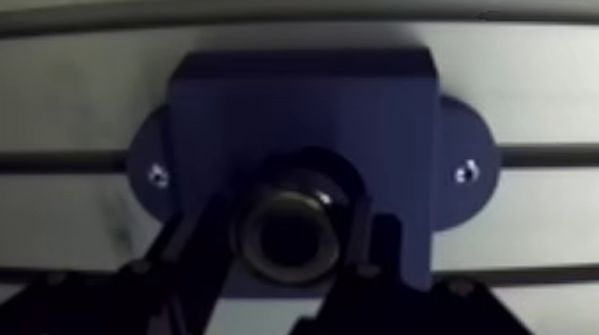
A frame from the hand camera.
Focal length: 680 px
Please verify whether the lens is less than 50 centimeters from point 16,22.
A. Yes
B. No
A. Yes
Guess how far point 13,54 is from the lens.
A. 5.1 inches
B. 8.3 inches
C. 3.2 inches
B. 8.3 inches
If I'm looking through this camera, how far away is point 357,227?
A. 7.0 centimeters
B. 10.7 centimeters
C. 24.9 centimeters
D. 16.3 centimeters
D. 16.3 centimeters
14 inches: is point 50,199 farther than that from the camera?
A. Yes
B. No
B. No
